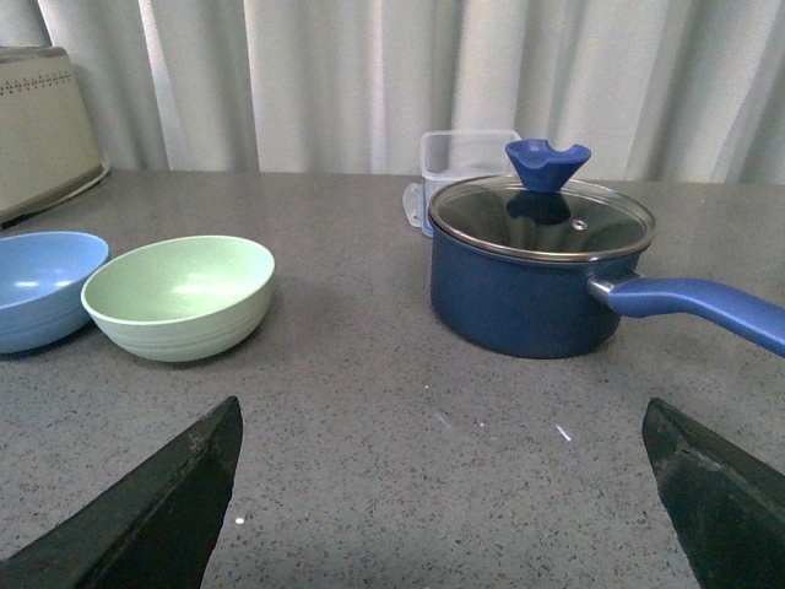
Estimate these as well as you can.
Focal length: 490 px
(1) How far ahead along the tool axis is the green bowl near (180, 300) from the TCP?
(1) 438 millimeters
(2) 287 millimeters
Solution: 2
(2) Side of the green bowl near (180, 300) with respect to the end effector: left or right?
(1) right
(2) left
Solution: 2
